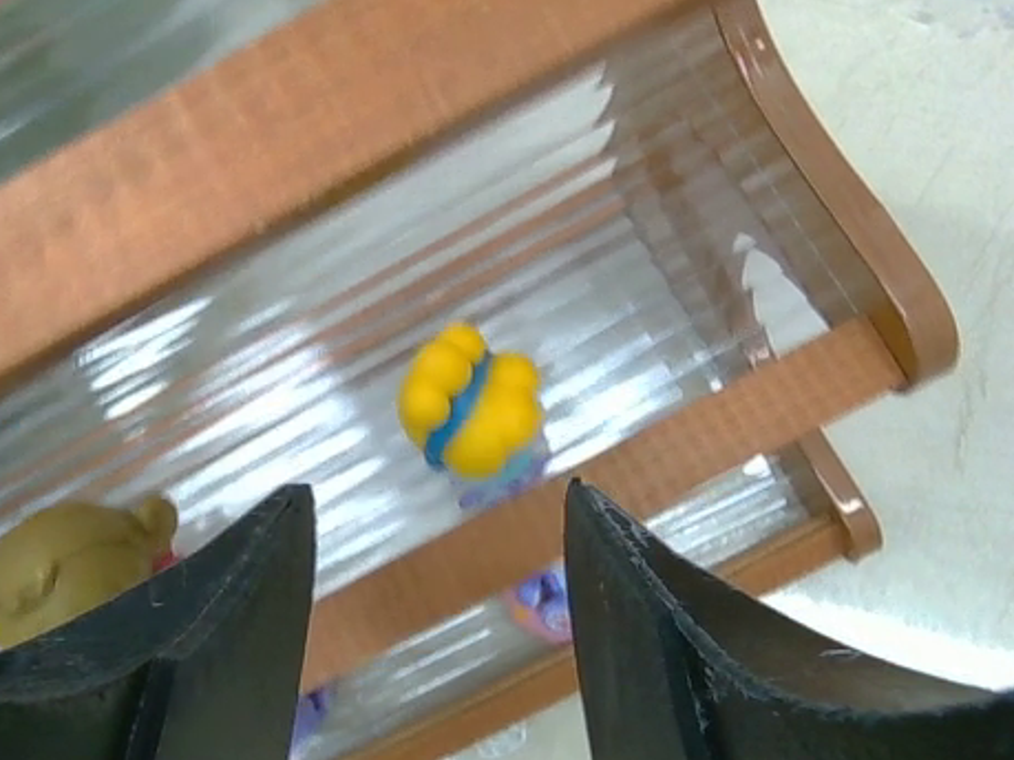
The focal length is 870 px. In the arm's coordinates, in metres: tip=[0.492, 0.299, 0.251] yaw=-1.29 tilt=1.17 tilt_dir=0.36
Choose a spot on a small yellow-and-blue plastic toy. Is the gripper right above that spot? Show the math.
Small yellow-and-blue plastic toy: at (467, 400)
Spot straight below the gripper: (493, 549)
Error right in the picture ≈ 0.001 m
Error up in the picture ≈ 0.025 m
Picture right, in the arm's axes = (cos(yaw), sin(yaw)) = (cos(-1.29), sin(-1.29)) = (0.277, -0.961)
Picture up, in the arm's axes = (-sin(yaw), cos(yaw)) = (0.961, 0.277)
Move = error right · picture right + error up · picture up = 0.001 · (0.277, -0.961) + 0.025 · (0.961, 0.277) = (0.024, 0.006) m
Target = tip + move = (0.492, 0.299) + (0.024, 0.006) = (0.516, 0.305) m
Distance to move = √(0.024² + 0.006²) = 0.025 m
Lined up (within 0.02 m)? 0.025 ≥ 0.02, so no
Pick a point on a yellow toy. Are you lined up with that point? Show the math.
Yellow toy: at (69, 555)
Spot straight below the gripper: (493, 549)
Error right in the picture ≈ -0.086 m
Error up in the picture ≈ -0.004 m
Picture right, in the arm's axes = (cos(yaw), sin(yaw)) = (cos(-1.29), sin(-1.29)) = (0.277, -0.961)
Picture up, in the arm's axes = (-sin(yaw), cos(yaw)) = (0.961, 0.277)
Move = error right · picture right + error up · picture up = -0.086 · (0.277, -0.961) + (-0.004) · (0.961, 0.277) = (-0.028, 0.082) m
Target = tip + move = (0.492, 0.299) + (-0.028, 0.082) = (0.464, 0.381) m
Distance to move = √((-0.028)² + 0.082²) = 0.087 m
Lined up (within 0.02 m)? 0.087 ≥ 0.02, so no
